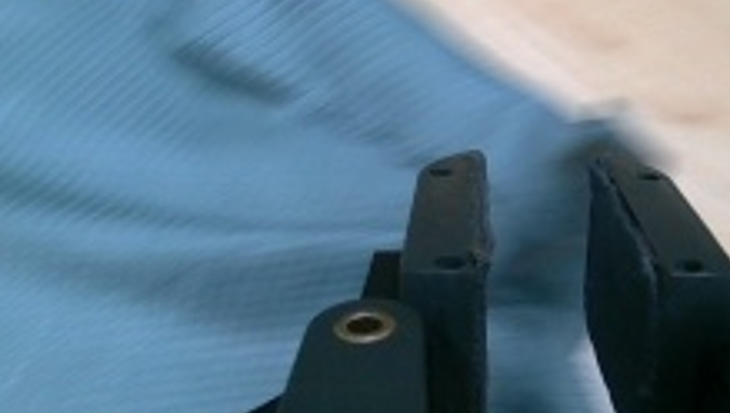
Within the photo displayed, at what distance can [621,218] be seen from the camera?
0.09 m

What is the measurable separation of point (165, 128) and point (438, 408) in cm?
13.4

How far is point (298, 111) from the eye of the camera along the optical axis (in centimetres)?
19.4

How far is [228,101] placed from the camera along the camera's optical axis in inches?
7.73

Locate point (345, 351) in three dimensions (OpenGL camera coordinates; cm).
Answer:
(-0.2, -1.4, -7.1)

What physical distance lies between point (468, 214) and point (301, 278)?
8.9cm

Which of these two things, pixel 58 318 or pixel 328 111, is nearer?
pixel 58 318

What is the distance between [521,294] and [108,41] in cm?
12.9

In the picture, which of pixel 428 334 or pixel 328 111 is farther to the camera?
pixel 328 111

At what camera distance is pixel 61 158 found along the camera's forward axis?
18.9 centimetres

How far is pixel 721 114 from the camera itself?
7.57 inches

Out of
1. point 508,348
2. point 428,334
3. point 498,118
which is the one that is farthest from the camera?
point 498,118

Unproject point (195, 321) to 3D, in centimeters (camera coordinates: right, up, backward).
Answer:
(-3.7, -2.5, -16.8)

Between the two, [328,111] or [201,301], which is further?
[328,111]

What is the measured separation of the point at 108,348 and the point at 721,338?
13.2cm

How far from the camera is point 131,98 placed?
19.7 cm

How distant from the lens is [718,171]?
18.4cm

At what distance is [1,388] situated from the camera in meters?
0.16

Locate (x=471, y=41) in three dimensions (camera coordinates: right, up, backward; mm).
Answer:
(31, 47, -204)

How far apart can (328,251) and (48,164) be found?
0.07 meters

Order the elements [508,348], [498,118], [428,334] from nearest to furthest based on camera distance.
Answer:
[428,334] → [508,348] → [498,118]

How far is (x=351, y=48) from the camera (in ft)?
0.67

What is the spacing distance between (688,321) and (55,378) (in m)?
0.14
